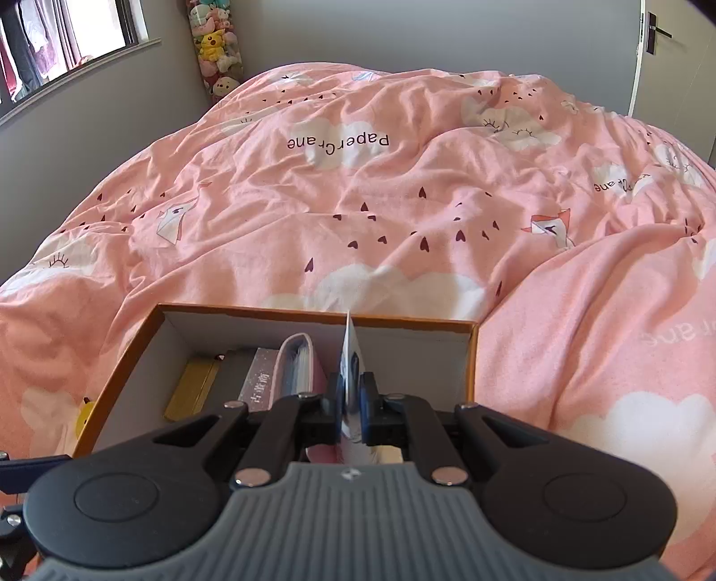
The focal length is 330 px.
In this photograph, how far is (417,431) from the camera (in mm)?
73

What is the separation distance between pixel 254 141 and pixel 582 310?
530 millimetres

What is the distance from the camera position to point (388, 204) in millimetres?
391

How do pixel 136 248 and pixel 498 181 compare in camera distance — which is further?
pixel 498 181

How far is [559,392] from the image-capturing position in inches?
7.32

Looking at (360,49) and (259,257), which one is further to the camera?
(360,49)

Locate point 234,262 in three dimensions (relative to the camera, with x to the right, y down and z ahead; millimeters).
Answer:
(-120, -39, 326)

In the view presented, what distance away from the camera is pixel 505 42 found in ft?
3.901

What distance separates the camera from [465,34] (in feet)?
4.043

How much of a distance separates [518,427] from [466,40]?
74.23 inches

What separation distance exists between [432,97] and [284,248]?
42.0cm

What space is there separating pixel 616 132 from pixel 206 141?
3.118ft

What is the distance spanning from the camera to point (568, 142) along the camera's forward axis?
50.5 cm

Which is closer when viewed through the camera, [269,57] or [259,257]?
[259,257]

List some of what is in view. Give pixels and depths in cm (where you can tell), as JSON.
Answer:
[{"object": "orange-rimmed box", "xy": [402, 324], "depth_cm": 17.3}, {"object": "white tube", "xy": [350, 358]}]

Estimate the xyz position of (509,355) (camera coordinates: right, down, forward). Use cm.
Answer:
(12.1, 4.2, 23.4)

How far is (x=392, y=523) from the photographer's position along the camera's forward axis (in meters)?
0.044

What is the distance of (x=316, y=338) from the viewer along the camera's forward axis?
19.0cm
